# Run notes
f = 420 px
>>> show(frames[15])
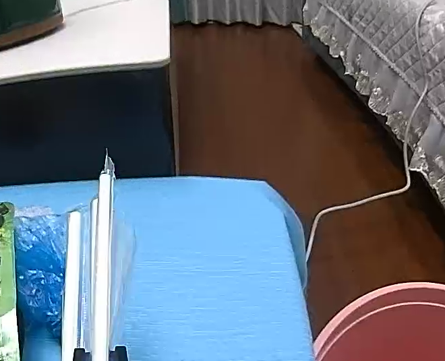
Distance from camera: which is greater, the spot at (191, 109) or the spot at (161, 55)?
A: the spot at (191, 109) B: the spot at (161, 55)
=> A
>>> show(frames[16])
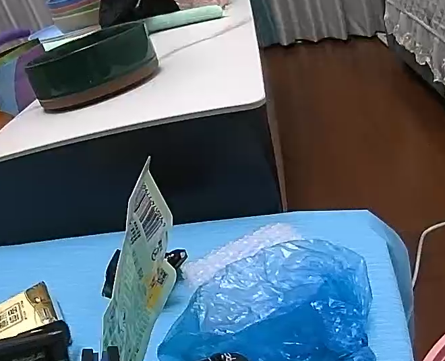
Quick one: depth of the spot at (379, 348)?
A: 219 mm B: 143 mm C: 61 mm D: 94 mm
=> A
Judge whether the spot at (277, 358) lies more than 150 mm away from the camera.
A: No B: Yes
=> B
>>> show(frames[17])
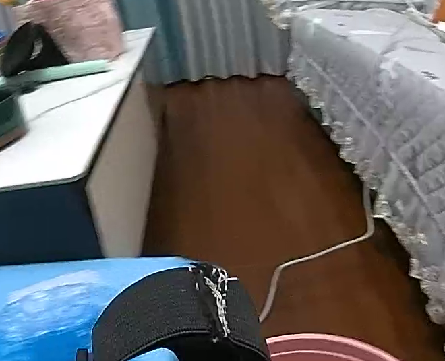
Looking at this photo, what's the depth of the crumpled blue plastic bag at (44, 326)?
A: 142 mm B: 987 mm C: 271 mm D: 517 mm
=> C
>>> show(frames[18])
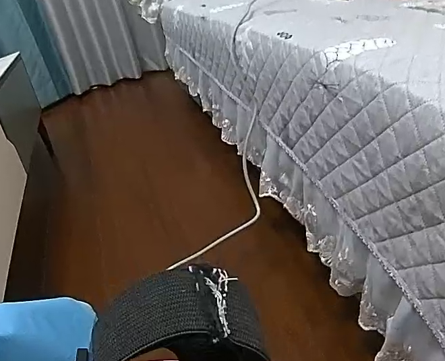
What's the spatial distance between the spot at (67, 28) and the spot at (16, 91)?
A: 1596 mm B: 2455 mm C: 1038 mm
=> C
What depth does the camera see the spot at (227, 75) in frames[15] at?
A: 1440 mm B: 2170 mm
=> A
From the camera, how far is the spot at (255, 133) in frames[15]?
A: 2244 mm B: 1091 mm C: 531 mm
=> B
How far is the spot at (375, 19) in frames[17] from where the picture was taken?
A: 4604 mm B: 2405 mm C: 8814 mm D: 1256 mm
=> D
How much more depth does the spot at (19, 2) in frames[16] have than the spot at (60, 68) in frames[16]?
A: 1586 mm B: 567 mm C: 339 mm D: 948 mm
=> A
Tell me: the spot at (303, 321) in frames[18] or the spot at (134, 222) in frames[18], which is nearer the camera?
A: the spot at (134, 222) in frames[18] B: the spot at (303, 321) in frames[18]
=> B
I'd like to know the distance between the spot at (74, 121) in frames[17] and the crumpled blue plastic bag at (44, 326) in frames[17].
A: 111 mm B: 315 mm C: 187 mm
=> B
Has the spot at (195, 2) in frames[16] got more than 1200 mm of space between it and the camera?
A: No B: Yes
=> A
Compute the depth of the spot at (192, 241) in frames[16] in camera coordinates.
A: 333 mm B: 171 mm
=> A
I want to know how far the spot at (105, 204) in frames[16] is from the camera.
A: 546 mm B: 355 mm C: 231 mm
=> B
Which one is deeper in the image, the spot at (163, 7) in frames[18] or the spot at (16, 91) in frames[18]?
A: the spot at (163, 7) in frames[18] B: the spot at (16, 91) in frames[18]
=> A
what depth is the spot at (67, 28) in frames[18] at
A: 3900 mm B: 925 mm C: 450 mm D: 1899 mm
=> D
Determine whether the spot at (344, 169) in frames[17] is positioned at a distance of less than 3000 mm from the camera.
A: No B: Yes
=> B
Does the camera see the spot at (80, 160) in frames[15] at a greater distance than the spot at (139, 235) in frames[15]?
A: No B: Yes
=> B
